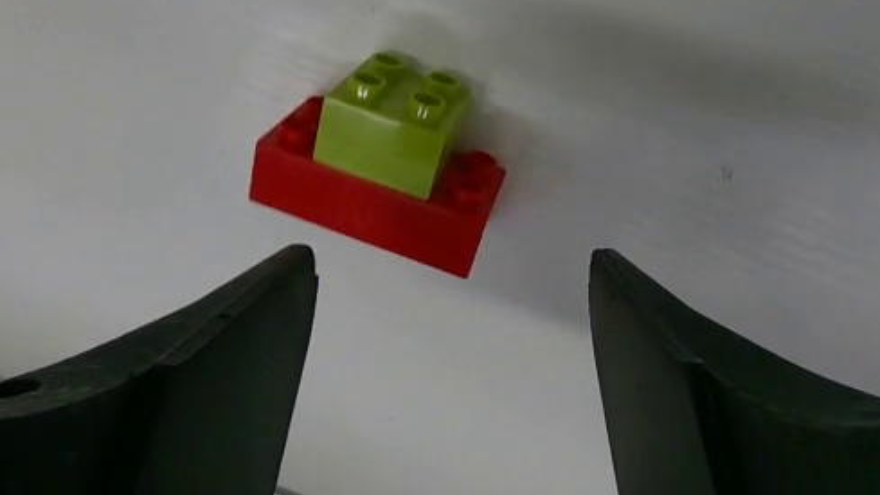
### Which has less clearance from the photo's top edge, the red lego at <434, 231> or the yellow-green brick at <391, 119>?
the yellow-green brick

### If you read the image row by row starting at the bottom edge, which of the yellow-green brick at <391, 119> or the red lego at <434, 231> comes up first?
the red lego

